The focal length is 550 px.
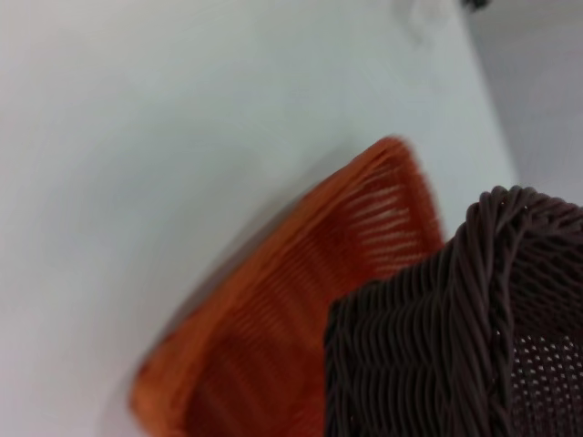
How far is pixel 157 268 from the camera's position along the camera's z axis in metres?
0.379

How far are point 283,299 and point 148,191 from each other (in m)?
0.145

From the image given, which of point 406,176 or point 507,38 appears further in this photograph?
point 507,38

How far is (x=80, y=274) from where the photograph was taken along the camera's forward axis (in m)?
0.341

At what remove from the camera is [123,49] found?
363 mm

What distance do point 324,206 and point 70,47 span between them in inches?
7.32

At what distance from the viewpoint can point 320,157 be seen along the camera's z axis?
1.635 feet

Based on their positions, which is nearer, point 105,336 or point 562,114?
point 105,336

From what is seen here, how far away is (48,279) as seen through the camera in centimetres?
32.8

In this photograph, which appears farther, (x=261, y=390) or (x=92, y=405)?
(x=261, y=390)

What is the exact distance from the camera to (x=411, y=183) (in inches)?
17.73

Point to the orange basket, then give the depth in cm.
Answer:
[301, 301], 46.5 cm

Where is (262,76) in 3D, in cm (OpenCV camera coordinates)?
(-2.8, -11.7, 45.0)

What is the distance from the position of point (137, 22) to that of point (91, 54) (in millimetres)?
42

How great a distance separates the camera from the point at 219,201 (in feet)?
1.369

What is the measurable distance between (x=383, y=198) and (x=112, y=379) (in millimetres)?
256

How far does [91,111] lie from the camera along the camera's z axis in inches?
13.68

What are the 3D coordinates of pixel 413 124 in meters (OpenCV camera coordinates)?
(0.126, -0.105, 0.606)
